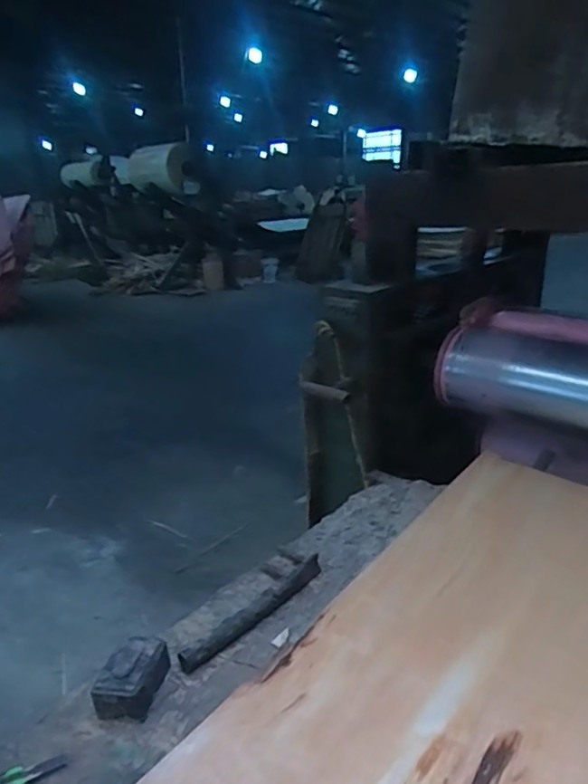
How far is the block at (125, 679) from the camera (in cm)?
85.2
